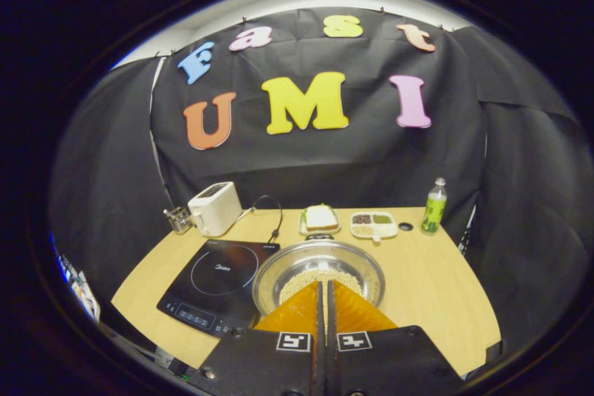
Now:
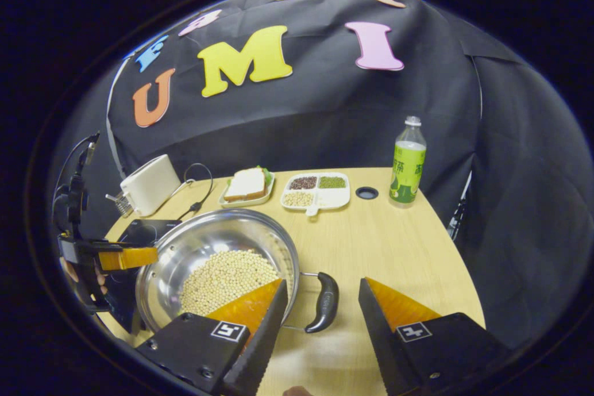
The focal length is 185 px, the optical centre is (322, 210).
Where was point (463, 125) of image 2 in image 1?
[470, 169]
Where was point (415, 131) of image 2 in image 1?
[441, 188]
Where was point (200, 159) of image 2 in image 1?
[261, 190]
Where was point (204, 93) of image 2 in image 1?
[269, 130]
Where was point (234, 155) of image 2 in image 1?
[294, 190]
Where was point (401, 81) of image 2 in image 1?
[427, 134]
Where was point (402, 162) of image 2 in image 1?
[432, 208]
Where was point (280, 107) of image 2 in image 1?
[338, 155]
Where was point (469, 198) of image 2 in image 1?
[473, 226]
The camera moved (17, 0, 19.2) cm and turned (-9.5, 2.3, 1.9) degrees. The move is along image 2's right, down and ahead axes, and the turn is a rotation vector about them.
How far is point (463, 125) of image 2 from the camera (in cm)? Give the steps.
Match in image 1: (470, 169)
Lens distortion: too large to triangulate
Depth by eye ≈ 49.5 cm
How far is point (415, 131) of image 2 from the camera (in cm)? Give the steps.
Match in image 1: (441, 188)
Lens distortion: too large to triangulate
Depth by eye ≈ 27.9 cm
